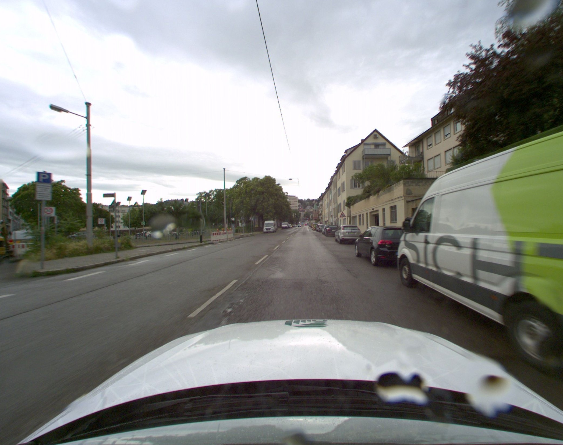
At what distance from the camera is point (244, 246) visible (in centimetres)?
1910

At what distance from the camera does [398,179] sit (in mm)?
19326

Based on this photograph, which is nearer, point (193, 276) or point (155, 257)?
point (193, 276)

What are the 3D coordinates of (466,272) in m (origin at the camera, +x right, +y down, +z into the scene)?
(2.78, 0.74, 3.69)

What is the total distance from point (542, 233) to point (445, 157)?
107ft

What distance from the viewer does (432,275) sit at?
186 inches

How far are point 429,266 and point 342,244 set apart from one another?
47.7 feet

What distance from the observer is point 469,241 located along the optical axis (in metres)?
3.63

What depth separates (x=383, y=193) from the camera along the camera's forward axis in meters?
23.5

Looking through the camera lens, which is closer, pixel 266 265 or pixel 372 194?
pixel 266 265

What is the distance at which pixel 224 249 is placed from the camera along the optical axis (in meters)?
16.9

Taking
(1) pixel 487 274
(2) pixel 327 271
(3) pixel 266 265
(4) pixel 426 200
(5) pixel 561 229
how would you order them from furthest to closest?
(3) pixel 266 265
(2) pixel 327 271
(4) pixel 426 200
(1) pixel 487 274
(5) pixel 561 229

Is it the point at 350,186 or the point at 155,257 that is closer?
the point at 155,257

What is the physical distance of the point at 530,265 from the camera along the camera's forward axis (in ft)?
8.51

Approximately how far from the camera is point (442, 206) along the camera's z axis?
454 centimetres

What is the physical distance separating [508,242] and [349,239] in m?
17.7

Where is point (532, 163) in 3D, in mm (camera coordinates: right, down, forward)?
(2826, -657, 2697)

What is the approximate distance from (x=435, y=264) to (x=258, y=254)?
974 centimetres

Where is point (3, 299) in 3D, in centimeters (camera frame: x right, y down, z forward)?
(-639, 176, 663)

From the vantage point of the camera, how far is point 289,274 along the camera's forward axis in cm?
790

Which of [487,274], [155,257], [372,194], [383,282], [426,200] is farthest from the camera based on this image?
[372,194]

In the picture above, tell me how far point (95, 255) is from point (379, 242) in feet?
51.8

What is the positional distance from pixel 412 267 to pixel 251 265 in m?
5.74
